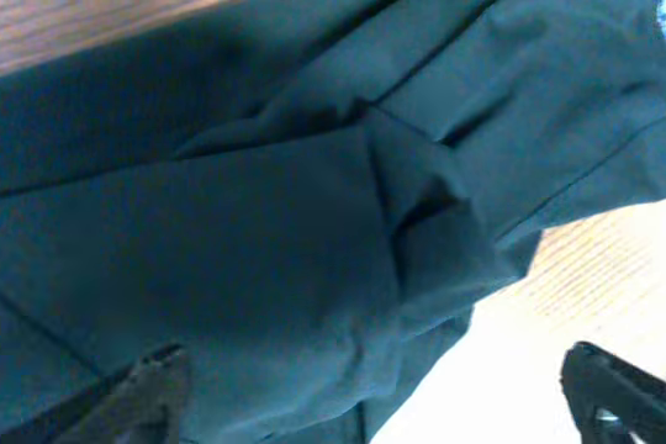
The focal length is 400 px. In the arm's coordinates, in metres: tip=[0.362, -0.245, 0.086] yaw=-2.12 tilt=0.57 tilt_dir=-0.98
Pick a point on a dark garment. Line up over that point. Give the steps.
Dark garment: pixel (284, 173)
Going straight down, the gripper lands at: (323, 306)
Offset right in the image ≈ -0.020 m
Offset up in the image ≈ 0.057 m
Image right, in the arm's axes = (cos(yaw), sin(yaw)) = (cos(-2.12), sin(-2.12)) = (-0.522, -0.853)
Image up, in the arm's axes = (-sin(yaw), cos(yaw)) = (0.853, -0.522)
Move = offset right × image right + offset up × image up = -0.020 × (-0.522, -0.853) + 0.057 × (0.853, -0.522) = (0.059, -0.013) m
New position = tip + move = (0.362, -0.245) + (0.059, -0.013) = (0.421, -0.258) m
Distance to move = √(0.059² + (-0.013)²) = 0.060 m
Already lined up (within 0.02 m)? 0.060 ≥ 0.02, so no
